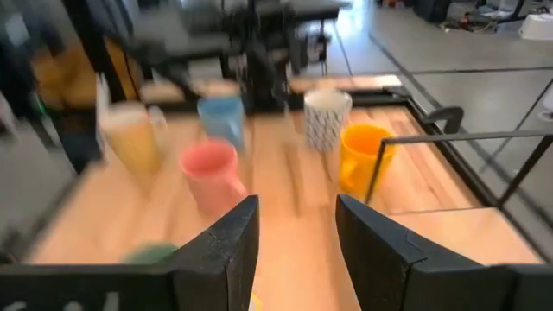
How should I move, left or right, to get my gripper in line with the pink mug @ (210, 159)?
My answer: left.
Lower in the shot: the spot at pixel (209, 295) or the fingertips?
The spot at pixel (209, 295) is lower in the shot.
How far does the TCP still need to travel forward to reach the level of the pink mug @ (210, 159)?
33.8 cm along the approach axis.
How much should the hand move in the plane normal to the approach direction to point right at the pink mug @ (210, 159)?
It's 12.0 cm to the left and 11.3 cm down.
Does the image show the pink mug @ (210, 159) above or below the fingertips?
The pink mug @ (210, 159) appears above the fingertips in the image.
